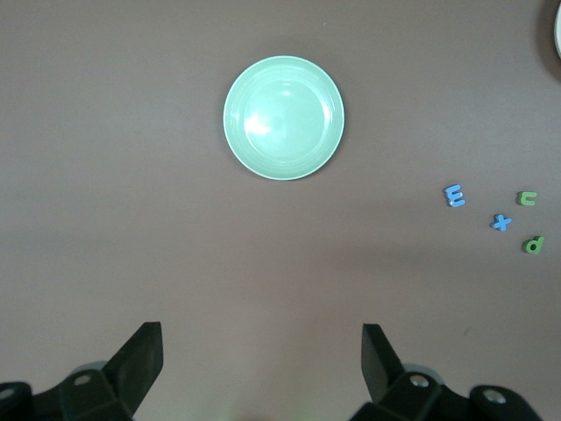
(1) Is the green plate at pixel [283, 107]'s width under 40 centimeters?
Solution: yep
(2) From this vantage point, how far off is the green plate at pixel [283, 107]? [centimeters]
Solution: I'd say 57.6 centimeters.
